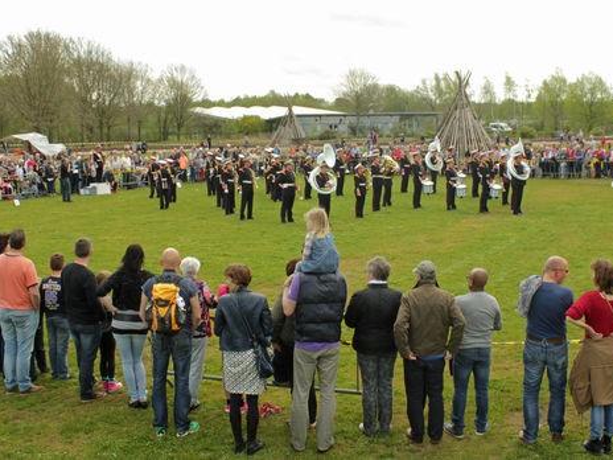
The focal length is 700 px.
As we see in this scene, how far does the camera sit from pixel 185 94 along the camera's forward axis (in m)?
68.2

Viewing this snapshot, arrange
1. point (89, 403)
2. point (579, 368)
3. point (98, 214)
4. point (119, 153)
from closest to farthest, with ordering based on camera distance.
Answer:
point (579, 368)
point (89, 403)
point (98, 214)
point (119, 153)

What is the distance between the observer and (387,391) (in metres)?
6.30

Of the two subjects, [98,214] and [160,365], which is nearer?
[160,365]

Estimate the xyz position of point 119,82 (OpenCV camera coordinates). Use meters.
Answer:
(-16.11, -12.71, 60.42)

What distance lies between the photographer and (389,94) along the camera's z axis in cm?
7754

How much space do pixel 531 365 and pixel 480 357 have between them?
45 centimetres

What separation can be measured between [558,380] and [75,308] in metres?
4.81

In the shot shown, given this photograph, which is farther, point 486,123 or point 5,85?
point 486,123

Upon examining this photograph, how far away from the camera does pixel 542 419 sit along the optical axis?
6.78 m

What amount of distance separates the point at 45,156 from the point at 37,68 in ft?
64.2

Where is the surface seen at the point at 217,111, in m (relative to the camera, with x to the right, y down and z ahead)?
(-9.03, -11.98, 70.75)

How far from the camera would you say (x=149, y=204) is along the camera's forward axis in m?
25.4

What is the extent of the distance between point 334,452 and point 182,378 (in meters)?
1.58

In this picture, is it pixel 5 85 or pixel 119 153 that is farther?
pixel 5 85

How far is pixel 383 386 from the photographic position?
20.6 ft

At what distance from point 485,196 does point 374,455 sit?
632 inches

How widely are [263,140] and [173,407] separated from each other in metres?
55.3

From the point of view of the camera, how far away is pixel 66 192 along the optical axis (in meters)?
26.9

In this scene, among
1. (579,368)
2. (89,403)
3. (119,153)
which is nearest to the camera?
(579,368)

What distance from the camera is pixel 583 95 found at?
59.6m

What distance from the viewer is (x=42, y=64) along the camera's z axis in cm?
5093

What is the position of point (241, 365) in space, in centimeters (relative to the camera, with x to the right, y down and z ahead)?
(-56, 117, 603)
